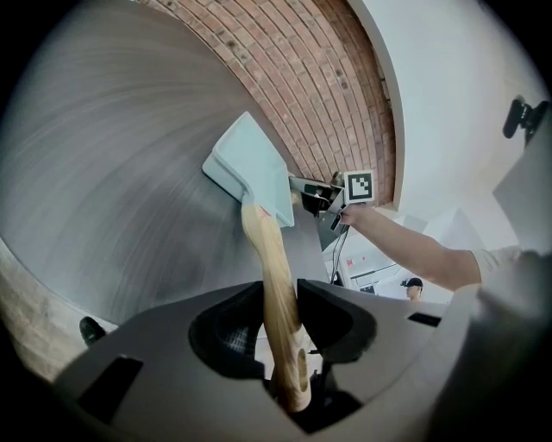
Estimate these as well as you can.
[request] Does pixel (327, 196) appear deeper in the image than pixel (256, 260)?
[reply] yes
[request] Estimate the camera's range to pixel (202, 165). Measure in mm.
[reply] 129
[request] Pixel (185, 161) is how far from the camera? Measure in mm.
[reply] 109
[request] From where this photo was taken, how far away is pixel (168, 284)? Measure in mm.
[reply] 65
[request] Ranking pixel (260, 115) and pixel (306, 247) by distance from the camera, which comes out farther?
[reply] pixel (260, 115)
